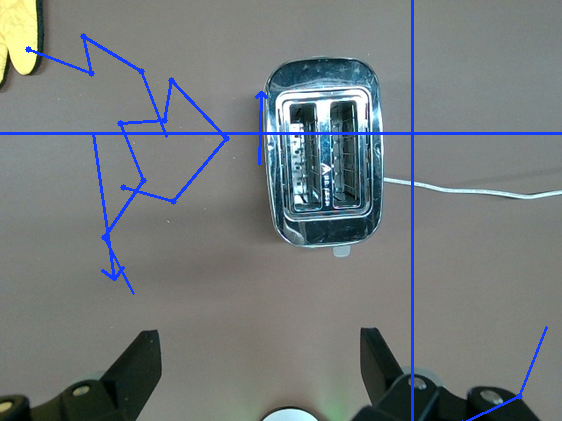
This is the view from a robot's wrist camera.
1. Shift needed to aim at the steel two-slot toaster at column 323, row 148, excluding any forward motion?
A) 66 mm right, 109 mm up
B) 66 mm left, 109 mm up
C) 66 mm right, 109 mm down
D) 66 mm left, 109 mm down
A
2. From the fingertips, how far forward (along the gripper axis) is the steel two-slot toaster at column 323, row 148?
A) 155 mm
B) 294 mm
B
